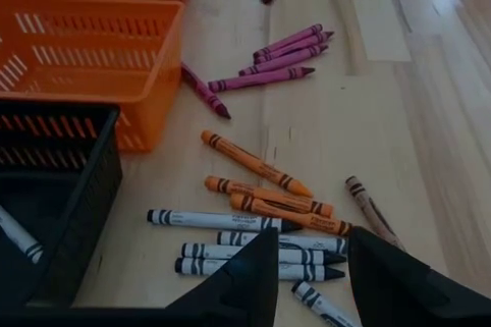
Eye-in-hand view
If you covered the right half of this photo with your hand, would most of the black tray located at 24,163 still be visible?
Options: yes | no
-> yes
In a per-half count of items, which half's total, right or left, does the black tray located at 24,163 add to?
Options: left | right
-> left
